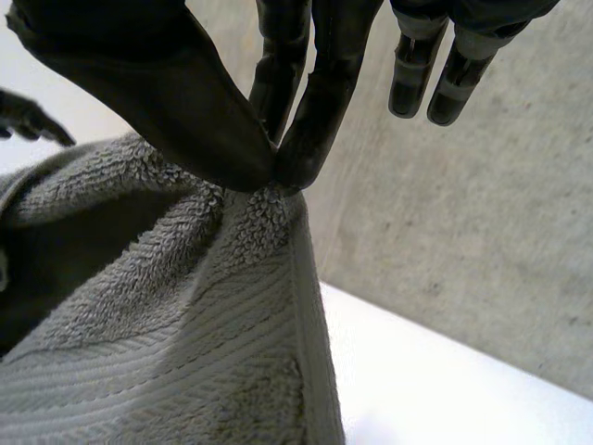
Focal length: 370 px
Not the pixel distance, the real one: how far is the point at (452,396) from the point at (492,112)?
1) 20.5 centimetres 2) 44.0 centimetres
2)

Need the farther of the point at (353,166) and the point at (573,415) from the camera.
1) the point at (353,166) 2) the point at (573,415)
1)

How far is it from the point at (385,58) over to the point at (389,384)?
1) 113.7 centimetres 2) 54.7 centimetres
2)

